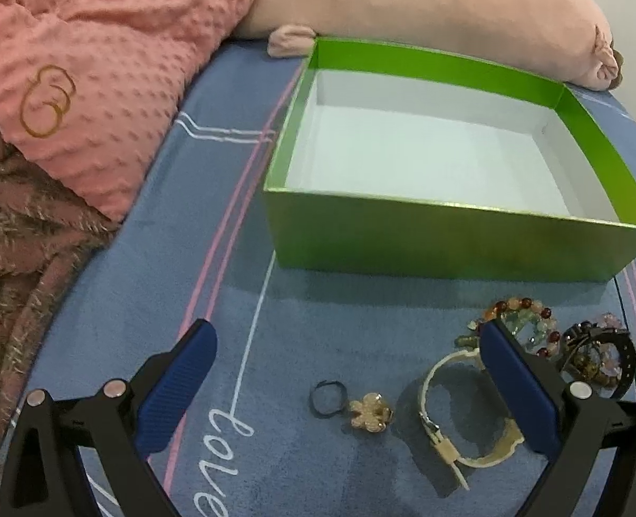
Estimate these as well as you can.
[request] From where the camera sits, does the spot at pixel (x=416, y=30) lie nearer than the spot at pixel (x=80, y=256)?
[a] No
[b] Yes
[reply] a
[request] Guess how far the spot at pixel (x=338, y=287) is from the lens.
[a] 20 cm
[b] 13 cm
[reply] a
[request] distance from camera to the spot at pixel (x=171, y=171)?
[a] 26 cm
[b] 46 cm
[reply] a
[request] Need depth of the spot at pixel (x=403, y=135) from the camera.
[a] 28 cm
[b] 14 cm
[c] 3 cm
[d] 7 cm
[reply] a
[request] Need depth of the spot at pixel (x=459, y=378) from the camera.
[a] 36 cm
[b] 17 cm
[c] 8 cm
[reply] b
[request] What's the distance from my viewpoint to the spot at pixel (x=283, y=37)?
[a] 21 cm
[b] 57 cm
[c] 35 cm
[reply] c
